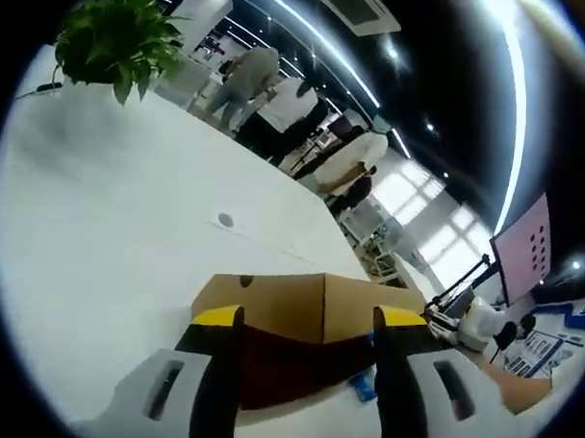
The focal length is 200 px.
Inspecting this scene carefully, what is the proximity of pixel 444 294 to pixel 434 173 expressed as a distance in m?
4.391

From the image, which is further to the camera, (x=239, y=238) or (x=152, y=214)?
(x=239, y=238)

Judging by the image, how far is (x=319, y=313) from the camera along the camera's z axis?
0.093 meters

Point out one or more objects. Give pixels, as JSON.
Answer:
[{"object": "lid", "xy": [284, 304]}, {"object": "dark red box", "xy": [293, 366]}, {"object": "monitor", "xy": [524, 246]}]

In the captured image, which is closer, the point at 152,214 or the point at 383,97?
the point at 152,214

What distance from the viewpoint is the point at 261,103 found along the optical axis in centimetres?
176.6

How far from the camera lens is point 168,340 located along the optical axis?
18.4 cm

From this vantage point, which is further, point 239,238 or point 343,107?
point 343,107

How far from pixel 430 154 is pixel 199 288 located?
17.404 ft

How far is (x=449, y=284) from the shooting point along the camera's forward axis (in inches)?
130.15

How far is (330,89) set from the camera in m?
5.173

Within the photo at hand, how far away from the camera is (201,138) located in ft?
2.130

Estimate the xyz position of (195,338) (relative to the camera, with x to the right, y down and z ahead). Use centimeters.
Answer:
(-4.5, 5.4, 7.3)

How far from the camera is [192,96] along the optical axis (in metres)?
1.622

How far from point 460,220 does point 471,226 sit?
13.63 inches

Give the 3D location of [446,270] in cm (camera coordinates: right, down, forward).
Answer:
(343.1, 115.7, 347.6)

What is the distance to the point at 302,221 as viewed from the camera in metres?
0.775

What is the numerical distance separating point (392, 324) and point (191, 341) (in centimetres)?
9.5
